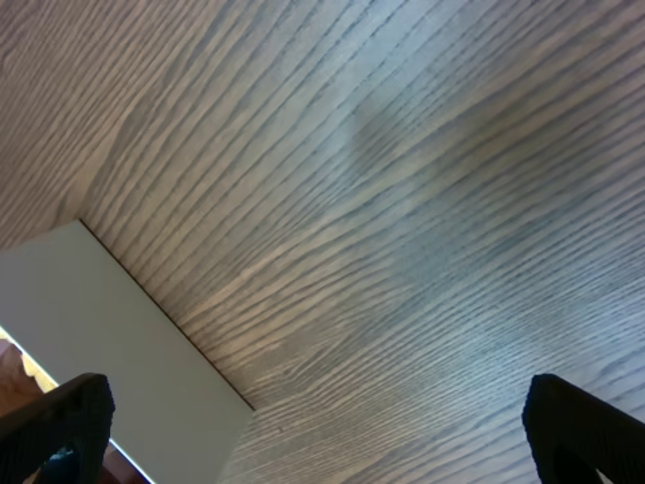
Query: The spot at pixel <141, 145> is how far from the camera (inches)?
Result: 10.5 inches.
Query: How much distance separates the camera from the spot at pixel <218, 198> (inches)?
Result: 10.5 inches.
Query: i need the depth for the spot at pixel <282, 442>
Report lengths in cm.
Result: 32.9 centimeters.
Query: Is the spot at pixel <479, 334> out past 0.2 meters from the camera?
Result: Yes.
